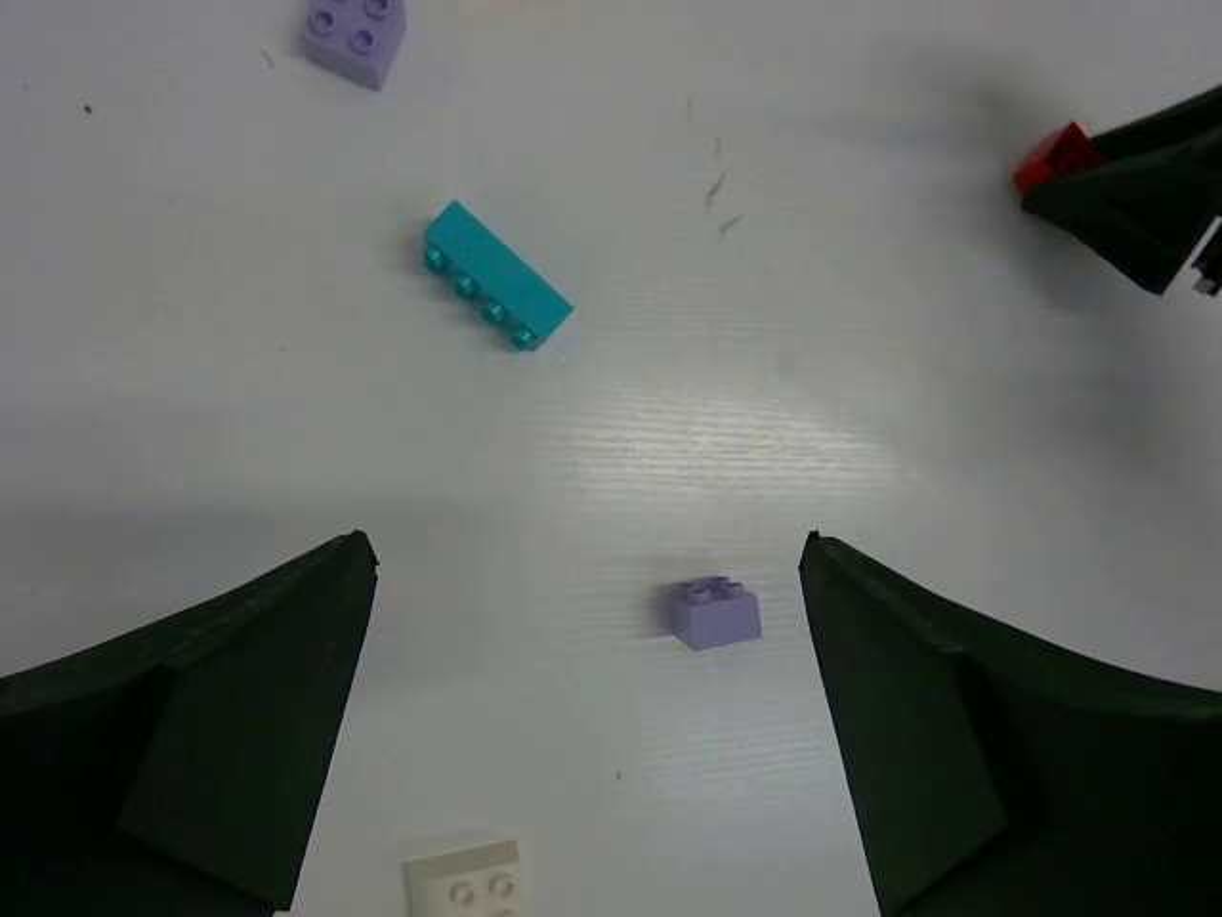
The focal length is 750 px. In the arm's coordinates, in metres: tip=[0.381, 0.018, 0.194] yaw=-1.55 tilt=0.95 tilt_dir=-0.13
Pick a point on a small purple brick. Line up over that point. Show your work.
Small purple brick: at (716, 612)
Where the gripper would land: (511, 527)
Error right in the picture ≈ 0.085 m
Error up in the picture ≈ -0.037 m
Picture right, in the arm's axes = (cos(yaw), sin(yaw)) = (cos(-1.55), sin(-1.55)) = (0.021, -1.000)
Picture up, in the arm's axes = (-sin(yaw), cos(yaw)) = (1.000, 0.021)
Move = error right × picture right + error up × picture up = 0.085 × (0.021, -1.000) + (-0.037) × (1.000, 0.021) = (-0.035, -0.086) m
New position = tip + move = (0.381, 0.018) + (-0.035, -0.086) = (0.346, -0.068) m
Distance to move = √((-0.035)² + (-0.086)²) = 0.093 m
Lined up before moving (within 0.02 m)? 0.093 ≥ 0.02, so no
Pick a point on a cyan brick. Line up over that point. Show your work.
Cyan brick: at (499, 277)
Where the gripper would land: (511, 527)
Error right in the picture ≈ -0.008 m
Error up in the picture ≈ 0.100 m
Picture right, in the arm's axes = (cos(yaw), sin(yaw)) = (cos(-1.55), sin(-1.55)) = (0.021, -1.000)
Picture up, in the arm's axes = (-sin(yaw), cos(yaw)) = (1.000, 0.021)
Move = error right × picture right + error up × picture up = -0.008 × (0.021, -1.000) + 0.100 × (1.000, 0.021) = (0.100, 0.010) m
New position = tip + move = (0.381, 0.018) + (0.100, 0.010) = (0.481, 0.028) m
Distance to move = √(0.100² + 0.010²) = 0.100 m
Lined up before moving (within 0.02 m)? 0.100 ≥ 0.02, so no
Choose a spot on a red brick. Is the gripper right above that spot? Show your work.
Red brick: at (1051, 155)
Where the gripper would land: (511, 527)
Error right in the picture ≈ 0.265 m
Error up in the picture ≈ 0.183 m
Picture right, in the arm's axes = (cos(yaw), sin(yaw)) = (cos(-1.55), sin(-1.55)) = (0.021, -1.000)
Picture up, in the arm's axes = (-sin(yaw), cos(yaw)) = (1.000, 0.021)
Move = error right × picture right + error up × picture up = 0.265 × (0.021, -1.000) + 0.183 × (1.000, 0.021) = (0.189, -0.261) m
New position = tip + move = (0.381, 0.018) + (0.189, -0.261) = (0.570, -0.243) m
Distance to move = √(0.189² + (-0.261)²) = 0.322 m
Lined up (within 0.02 m)? 0.322 ≥ 0.02, so no
